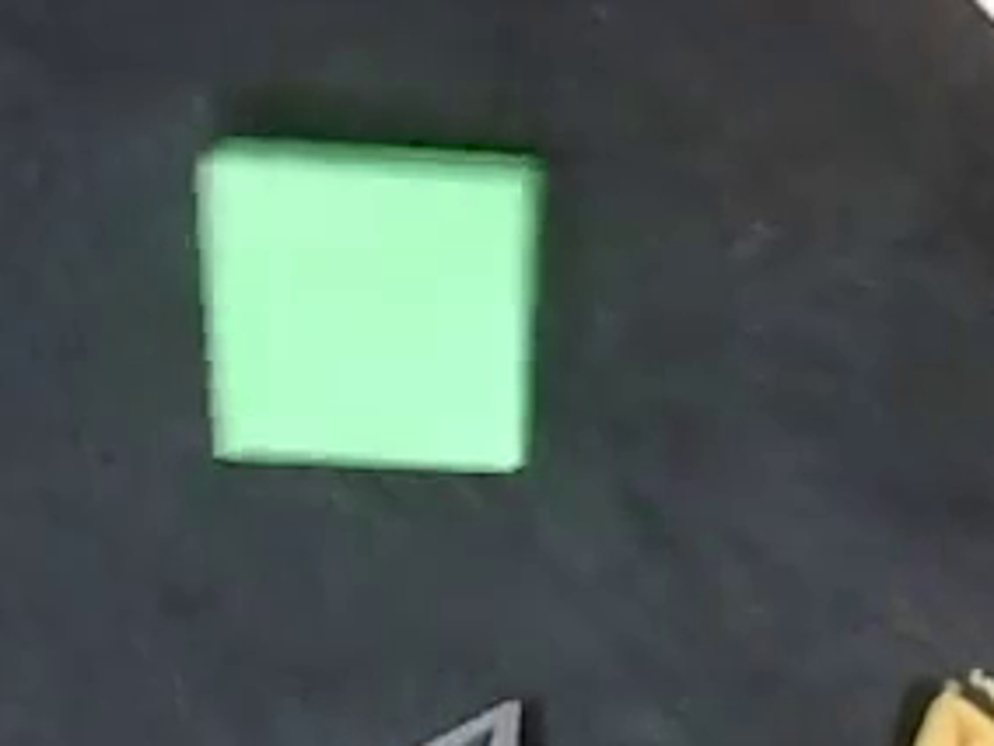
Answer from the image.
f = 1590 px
[request] How wide is the green square from the gripper's point of view, in millimeters? Number only.
[reply] 37
[request] From this vantage point, how far off is the green square, in millimeters? Number only.
[reply] 175
